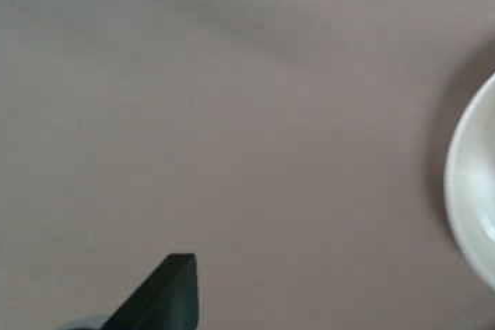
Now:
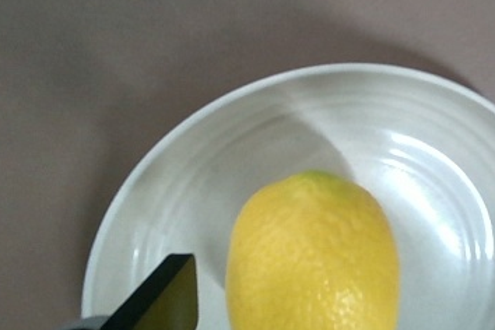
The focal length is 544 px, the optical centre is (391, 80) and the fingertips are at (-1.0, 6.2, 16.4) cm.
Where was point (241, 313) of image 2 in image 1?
out of view
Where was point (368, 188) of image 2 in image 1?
out of view
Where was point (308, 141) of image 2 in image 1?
out of view
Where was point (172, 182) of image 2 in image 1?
[471, 141]
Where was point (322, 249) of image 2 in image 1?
out of view
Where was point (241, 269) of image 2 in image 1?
out of view
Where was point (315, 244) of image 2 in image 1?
out of view
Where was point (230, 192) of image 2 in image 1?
out of view
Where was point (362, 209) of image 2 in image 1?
out of view
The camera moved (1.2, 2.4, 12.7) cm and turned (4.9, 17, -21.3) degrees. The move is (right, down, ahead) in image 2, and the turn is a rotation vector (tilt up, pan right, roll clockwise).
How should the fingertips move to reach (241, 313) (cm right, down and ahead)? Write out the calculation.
Same point in image 1: out of view, so can't triangulate
Depth ≈ 17.6 cm
Right of the camera = (x - centre x) * depth / focal length = (241 - 391) * 17.6 / 544 = -4.9 cm
Down from the camera = (y - centre y) * depth / focal length = (313 - 80) * 17.6 / 544 = 7.5 cm
From the fingertips = (right, down, depth) - fingertips = (-4.9, 7.5, 17.6) - (-1.0, 6.2, 16.4) = (-3.9, 1.3, 1.2) cm
Between the fingers? maybe
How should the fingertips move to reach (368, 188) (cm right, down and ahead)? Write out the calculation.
Same point in image 1: out of view, so can't triangulate
Depth ≈ 22.6 cm
Right of the camera = (x - centre x) * depth / focal length = (368 - 391) * 22.6 / 544 = -1.0 cm
Down from the camera = (y - centre y) * depth / focal length = (188 - 80) * 22.6 / 544 = 4.5 cm
From the fingertips = (right, down, depth) - fingertips = (-1.0, 4.5, 22.6) - (-1.0, 6.2, 16.4) = (0.0, -1.7, 6.2) cm
Between the fingers? no
